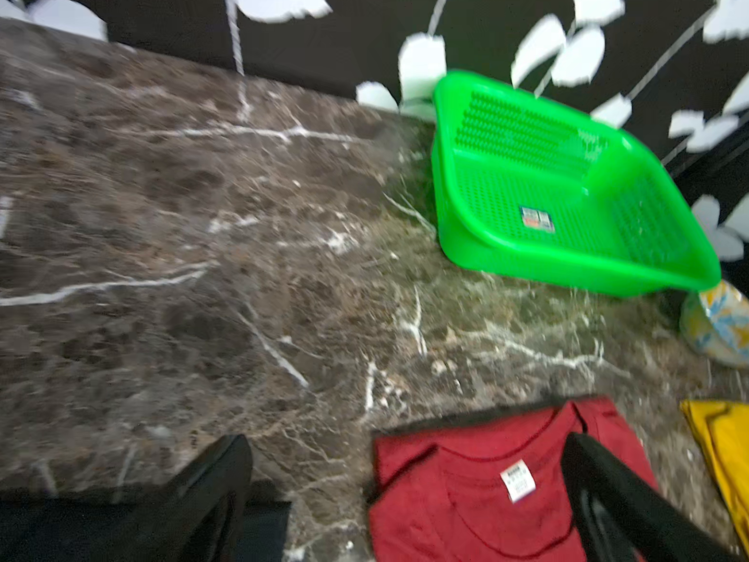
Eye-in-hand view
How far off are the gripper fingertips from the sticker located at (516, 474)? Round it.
23 cm
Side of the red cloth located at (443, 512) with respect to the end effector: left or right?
right
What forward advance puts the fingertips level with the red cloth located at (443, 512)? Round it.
7 cm
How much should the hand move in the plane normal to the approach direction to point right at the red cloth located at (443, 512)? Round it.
right by 3 cm, down by 17 cm
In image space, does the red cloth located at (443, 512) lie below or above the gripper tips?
below
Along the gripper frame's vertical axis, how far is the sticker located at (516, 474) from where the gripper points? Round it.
down by 18 cm
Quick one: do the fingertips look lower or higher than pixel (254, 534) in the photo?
higher
